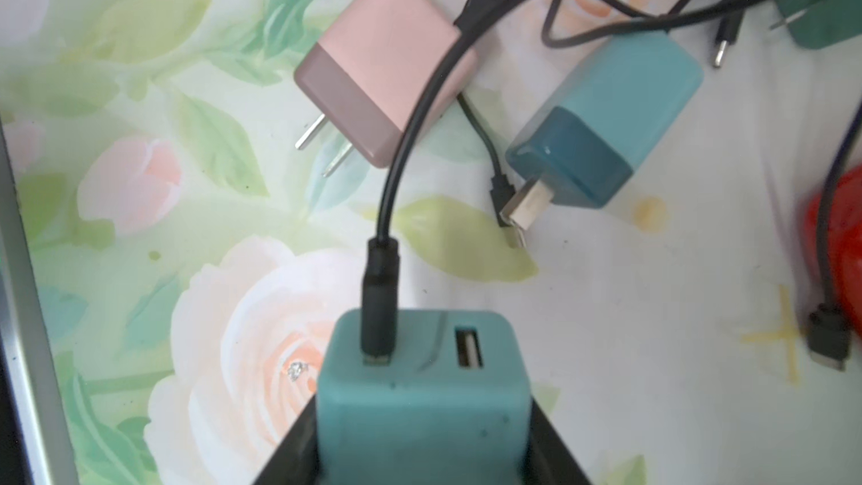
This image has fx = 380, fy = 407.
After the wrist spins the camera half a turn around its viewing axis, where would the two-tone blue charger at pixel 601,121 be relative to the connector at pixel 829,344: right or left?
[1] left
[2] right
2
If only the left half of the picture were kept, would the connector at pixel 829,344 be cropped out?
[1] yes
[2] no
1
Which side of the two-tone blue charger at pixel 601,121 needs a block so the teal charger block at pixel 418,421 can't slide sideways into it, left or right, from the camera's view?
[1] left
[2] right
1
